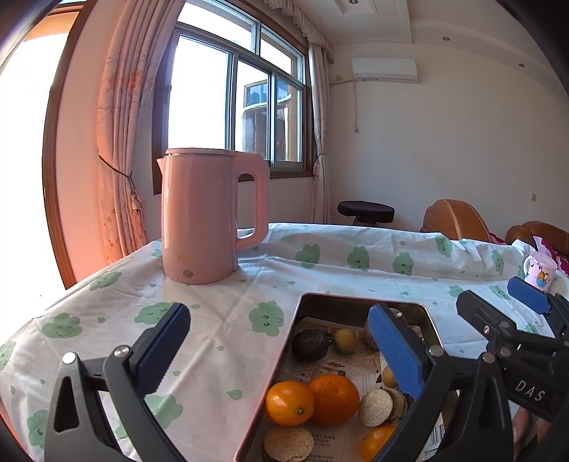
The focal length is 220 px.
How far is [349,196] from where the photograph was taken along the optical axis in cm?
246.1

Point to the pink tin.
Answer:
(284, 358)

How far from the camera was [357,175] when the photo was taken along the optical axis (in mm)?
2340

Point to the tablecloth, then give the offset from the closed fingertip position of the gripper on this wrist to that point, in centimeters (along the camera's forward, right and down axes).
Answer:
[228, 319], offset (12.4, -6.2, 6.0)

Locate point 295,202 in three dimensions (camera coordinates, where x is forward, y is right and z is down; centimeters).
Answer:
(211.0, 16.9, -39.8)

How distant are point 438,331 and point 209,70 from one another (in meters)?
1.643

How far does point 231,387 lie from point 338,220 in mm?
2433

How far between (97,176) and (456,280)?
116.5 centimetres

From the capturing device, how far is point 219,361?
7.42 inches

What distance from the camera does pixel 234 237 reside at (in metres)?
0.366

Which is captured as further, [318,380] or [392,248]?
[392,248]

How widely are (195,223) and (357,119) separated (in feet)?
8.343

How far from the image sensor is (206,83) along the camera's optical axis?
1.060m

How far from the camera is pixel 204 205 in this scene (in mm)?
312

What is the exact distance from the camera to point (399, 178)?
6.888ft

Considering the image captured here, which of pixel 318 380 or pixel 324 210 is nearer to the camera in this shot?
pixel 318 380

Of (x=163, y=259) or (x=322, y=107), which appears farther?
(x=322, y=107)

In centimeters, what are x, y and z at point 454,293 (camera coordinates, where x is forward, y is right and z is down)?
(28.7, 31.5, 9.0)

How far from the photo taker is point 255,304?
0.289 m
